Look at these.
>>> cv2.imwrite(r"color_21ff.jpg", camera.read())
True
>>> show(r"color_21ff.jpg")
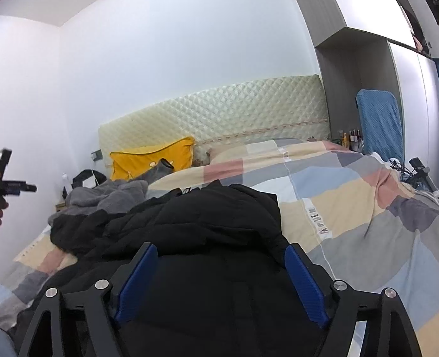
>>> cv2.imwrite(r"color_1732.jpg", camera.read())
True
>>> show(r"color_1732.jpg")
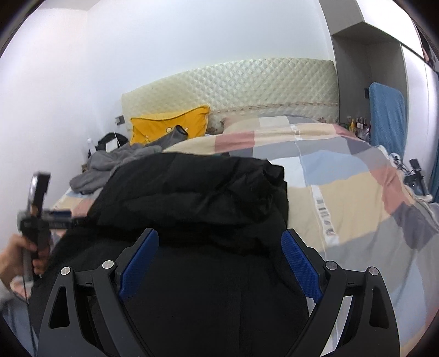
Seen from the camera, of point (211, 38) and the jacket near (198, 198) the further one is point (211, 38).
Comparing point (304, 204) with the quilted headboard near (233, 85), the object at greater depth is the quilted headboard near (233, 85).
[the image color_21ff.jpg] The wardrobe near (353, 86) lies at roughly 1109mm from the camera.
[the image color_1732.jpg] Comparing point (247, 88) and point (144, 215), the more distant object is point (247, 88).
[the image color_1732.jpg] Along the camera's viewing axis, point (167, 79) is 1058mm out.
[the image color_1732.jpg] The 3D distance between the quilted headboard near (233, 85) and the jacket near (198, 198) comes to 1041mm.
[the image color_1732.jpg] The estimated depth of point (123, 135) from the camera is 1451mm.
